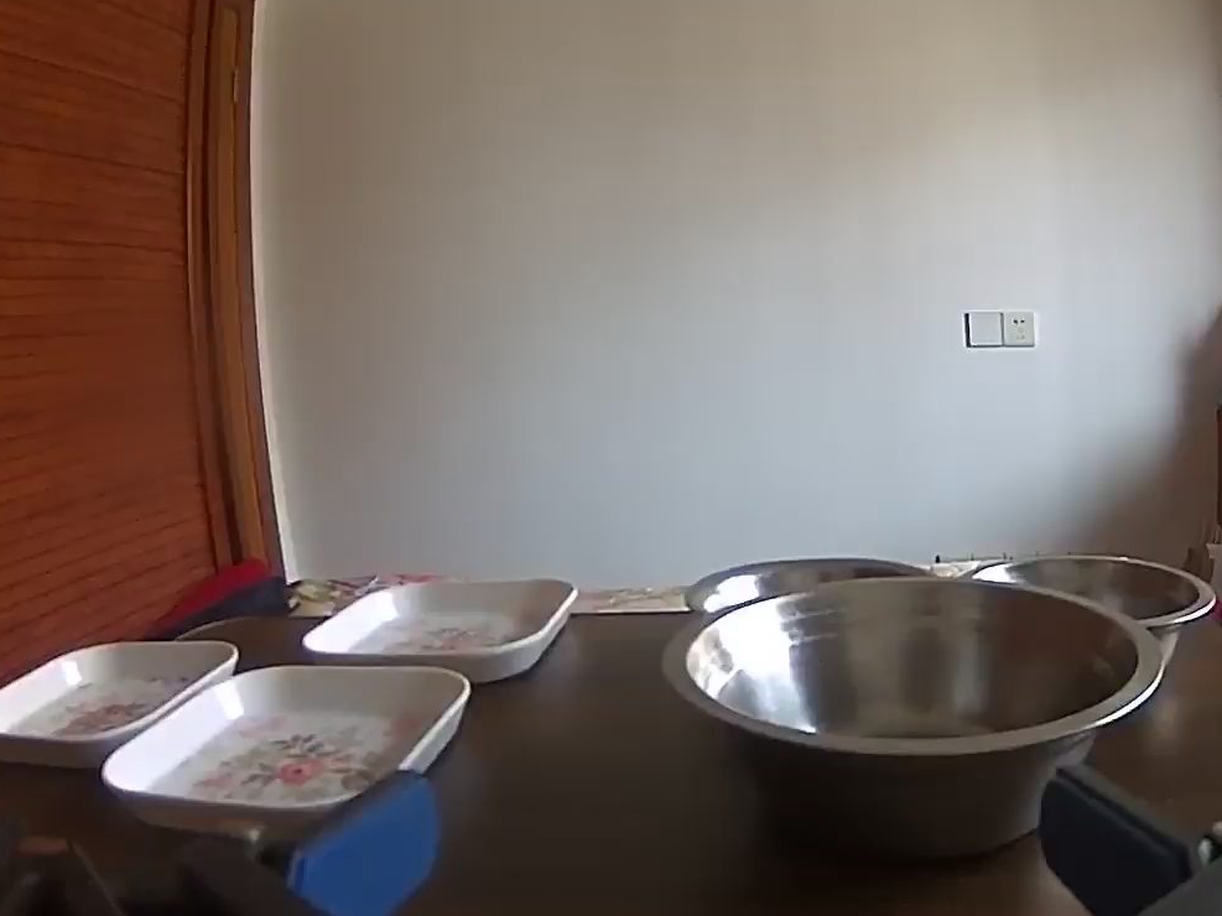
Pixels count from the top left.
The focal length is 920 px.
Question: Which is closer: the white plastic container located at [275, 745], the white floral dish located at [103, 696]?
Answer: white plastic container

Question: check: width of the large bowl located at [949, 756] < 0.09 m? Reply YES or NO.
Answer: NO

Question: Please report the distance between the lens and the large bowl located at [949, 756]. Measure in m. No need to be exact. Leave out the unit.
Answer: 0.24

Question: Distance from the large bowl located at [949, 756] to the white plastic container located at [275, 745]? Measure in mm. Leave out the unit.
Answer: 299

